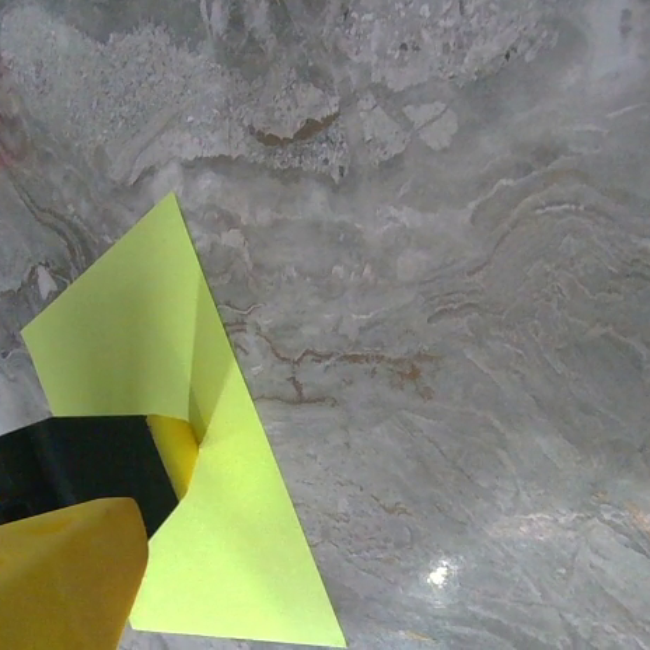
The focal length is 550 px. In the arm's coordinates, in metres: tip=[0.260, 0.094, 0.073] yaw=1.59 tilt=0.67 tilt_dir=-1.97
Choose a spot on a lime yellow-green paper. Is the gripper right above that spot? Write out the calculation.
Lime yellow-green paper: pixel (132, 341)
Spot straight below the gripper: (549, 414)
Gap right in the image: about -0.200 m
Gap up in the image: about -0.004 m
Image right, in the arm's axes = (cos(yaw), sin(yaw)) = (cos(1.59), sin(1.59)) = (-0.019, 1.000)
Image up, in the arm's axes = (-sin(yaw), cos(yaw)) = (-1.000, -0.019)
Move = gap right * image right + gap up * image up = -0.200 * (-0.019, 1.000) + (-0.004) * (-1.000, -0.019) = (0.008, -0.200) m
New position = tip + move = (0.260, 0.094) + (0.008, -0.200) = (0.268, -0.106) m
Length of the move = sqrt(0.008^2 + (-0.200)^2) = 0.200 m
Lined up (within 0.02 m)? 0.200 >= 0.02, so no
